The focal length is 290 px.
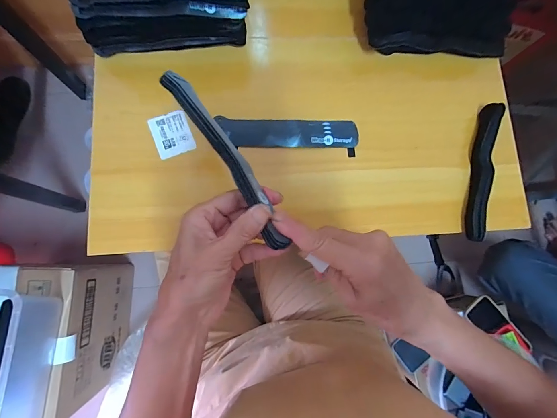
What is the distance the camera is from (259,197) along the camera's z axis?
24.1 cm

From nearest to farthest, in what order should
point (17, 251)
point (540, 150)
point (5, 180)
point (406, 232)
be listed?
1. point (406, 232)
2. point (5, 180)
3. point (17, 251)
4. point (540, 150)

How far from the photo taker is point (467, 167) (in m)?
0.432

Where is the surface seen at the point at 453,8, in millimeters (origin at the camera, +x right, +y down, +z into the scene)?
(233, -266, 392)

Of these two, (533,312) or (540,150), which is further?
(540,150)

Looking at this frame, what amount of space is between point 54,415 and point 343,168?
0.656m

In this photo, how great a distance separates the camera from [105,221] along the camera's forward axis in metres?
0.370

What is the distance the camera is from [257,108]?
417 millimetres

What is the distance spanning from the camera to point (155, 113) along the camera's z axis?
1.344 ft

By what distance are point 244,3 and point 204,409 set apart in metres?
0.506

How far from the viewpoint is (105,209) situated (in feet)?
1.216

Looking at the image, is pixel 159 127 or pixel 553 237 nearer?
pixel 159 127

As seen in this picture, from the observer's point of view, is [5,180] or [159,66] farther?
[5,180]

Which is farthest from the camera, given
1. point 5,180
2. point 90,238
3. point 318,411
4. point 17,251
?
point 17,251

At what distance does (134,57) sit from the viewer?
40.3cm

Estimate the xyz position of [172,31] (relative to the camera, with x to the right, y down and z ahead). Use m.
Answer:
(-0.143, -0.238, 0.396)

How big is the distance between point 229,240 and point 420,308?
0.153 m

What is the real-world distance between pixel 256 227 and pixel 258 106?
0.250 metres

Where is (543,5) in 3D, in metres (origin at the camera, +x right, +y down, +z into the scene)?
(0.656, -0.504, 0.731)

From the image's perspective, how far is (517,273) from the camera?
2.119 feet

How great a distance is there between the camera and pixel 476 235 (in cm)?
39.0

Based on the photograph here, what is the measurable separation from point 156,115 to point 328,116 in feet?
0.788

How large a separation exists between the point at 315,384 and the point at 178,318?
15.8 cm
